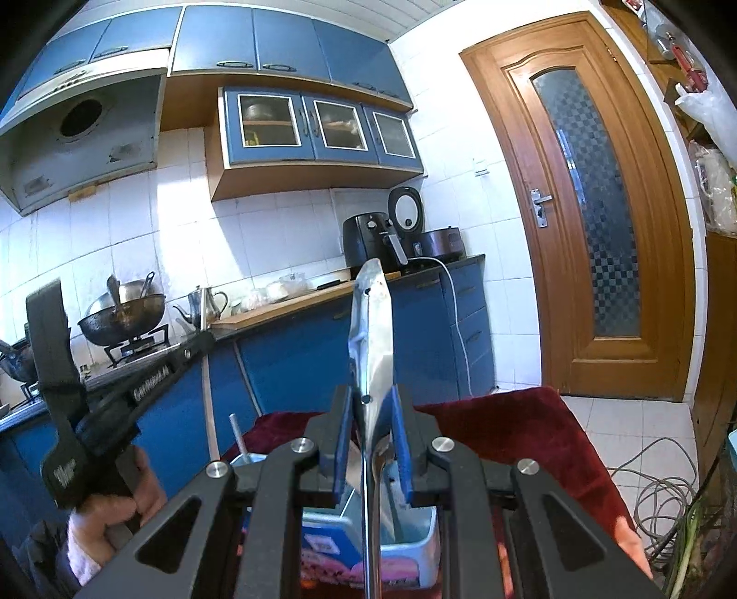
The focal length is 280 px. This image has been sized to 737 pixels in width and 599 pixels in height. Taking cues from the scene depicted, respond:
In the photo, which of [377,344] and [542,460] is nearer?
[377,344]

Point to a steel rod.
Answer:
(237,433)

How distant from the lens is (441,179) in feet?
4.605

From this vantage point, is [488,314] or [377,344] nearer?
[377,344]

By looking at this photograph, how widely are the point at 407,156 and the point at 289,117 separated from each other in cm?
70.2

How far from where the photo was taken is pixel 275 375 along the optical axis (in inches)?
27.49

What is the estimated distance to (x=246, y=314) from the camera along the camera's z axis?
841 mm

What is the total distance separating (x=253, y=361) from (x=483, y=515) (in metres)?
0.691

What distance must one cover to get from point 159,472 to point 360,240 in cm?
111.1

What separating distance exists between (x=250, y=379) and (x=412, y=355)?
600 millimetres

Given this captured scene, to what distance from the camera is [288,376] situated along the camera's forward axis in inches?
28.42

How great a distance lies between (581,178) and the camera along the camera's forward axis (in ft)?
2.799

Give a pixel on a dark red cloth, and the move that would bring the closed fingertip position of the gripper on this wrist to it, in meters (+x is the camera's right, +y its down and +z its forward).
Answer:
[529, 428], offset (0.219, 0.113, 0.194)

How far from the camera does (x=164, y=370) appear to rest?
0.416 feet

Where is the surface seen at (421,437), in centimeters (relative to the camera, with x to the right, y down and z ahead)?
(1.6, 3.7, 8.3)

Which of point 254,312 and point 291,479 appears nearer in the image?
point 291,479

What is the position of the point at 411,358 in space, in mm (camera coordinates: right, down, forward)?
(156, 143, 1038)

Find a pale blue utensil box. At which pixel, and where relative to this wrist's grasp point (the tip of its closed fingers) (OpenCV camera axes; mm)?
(414,543), offset (31, 120, 21)

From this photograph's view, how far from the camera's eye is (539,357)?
129.3 cm

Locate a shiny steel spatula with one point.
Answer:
[372, 332]

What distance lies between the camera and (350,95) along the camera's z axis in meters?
1.066
